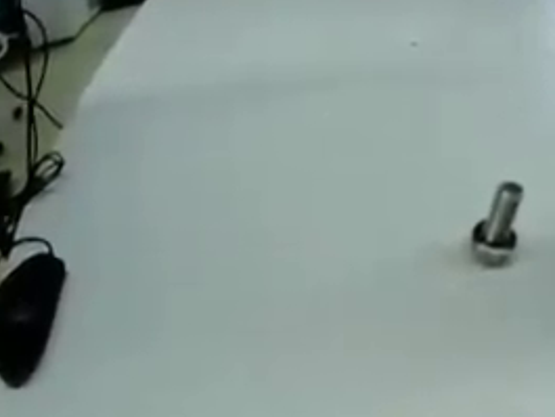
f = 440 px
The white table at (258, 265) and the threaded steel stud at (497, 225): which of them is farther from the lens? Answer: That would be the white table.
The surface at (482, 273) and the surface at (317, 229): which of them is farther from the lens? Answer: That would be the surface at (317, 229).
The surface at (331, 177) and the surface at (122, 327): which of them is farther from the lens? Answer: That would be the surface at (331, 177).
The surface at (340, 91) and the surface at (197, 237): which of them is farther from the lens? Answer: That would be the surface at (340, 91).
